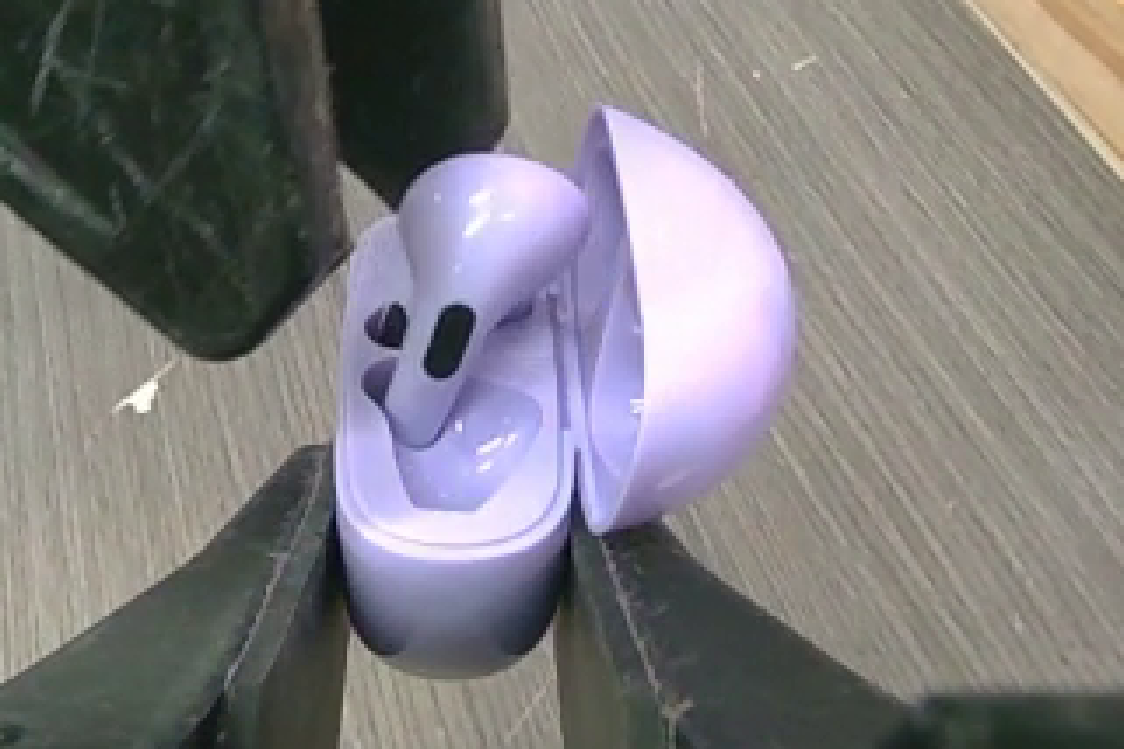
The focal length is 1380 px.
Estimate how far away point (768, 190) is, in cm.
42.3
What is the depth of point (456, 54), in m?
0.119
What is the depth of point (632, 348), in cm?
11.6
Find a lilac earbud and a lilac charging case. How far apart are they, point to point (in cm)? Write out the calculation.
Lilac earbud: pixel (484, 222), depth ≈ 11.6 cm
Lilac charging case: pixel (635, 386), depth ≈ 11.4 cm
Offset across the image ≈ 1.8 cm
Depth offset = 11.6 - 11.4 = 0.2 cm
Total distance = sqrt(offset across the image^2 + depth offset^2) = sqrt(1.8^2 + 0.2^2) = 1.8 cm
